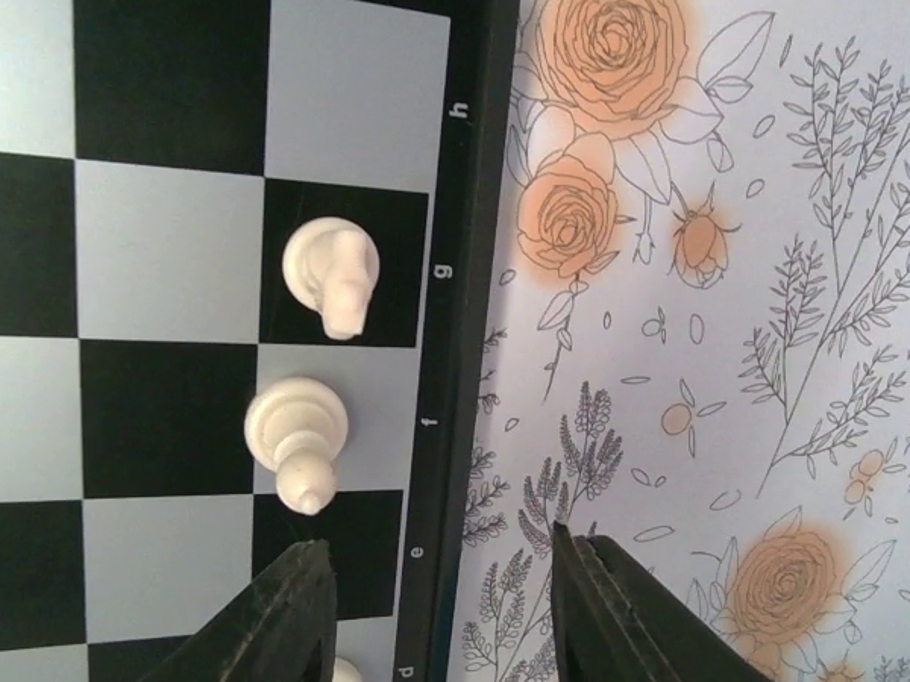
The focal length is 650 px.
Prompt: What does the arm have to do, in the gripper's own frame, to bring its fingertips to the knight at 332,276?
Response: Left by 0.8 in, then up by 1.5 in, then forward by 0.9 in.

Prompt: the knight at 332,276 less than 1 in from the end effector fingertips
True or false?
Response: False.

